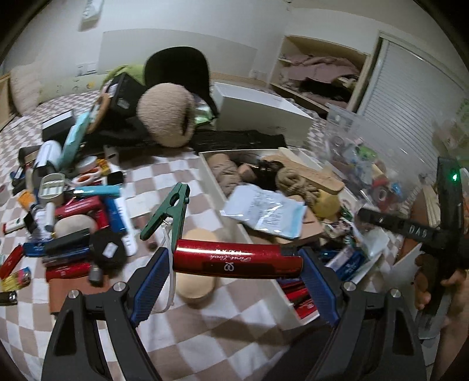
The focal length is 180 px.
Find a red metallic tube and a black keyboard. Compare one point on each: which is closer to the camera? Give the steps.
Red metallic tube: at (237, 259), depth ≈ 10.5 cm
Black keyboard: at (237, 139), depth ≈ 44.2 cm
Depths: 10.5 < 44.2
Closer to the camera: red metallic tube
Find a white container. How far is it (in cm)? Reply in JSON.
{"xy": [215, 179], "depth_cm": 28.0}
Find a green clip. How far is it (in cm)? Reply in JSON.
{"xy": [168, 209], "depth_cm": 12.2}
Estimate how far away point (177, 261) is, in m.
0.11
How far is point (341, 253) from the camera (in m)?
0.22
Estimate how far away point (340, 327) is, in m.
0.04
